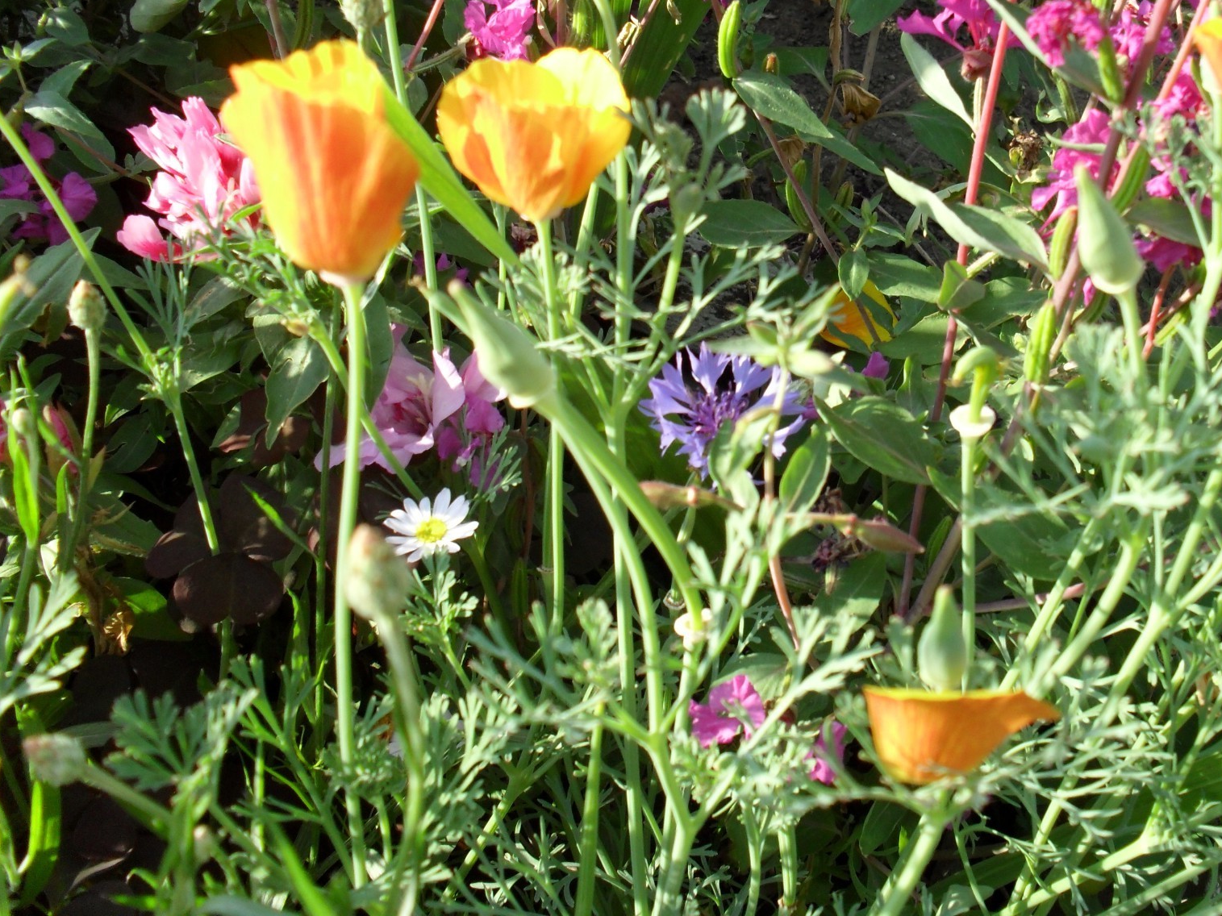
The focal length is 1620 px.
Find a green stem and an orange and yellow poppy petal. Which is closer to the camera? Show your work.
Green stem: at (340, 572), depth: about 32.2 cm
Orange and yellow poppy petal: at (323, 156), depth: about 28.6 cm
Depths: 28.6 < 32.2
Closer to the camera: orange and yellow poppy petal
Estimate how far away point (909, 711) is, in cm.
29.2
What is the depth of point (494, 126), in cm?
32.4
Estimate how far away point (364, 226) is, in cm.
29.4
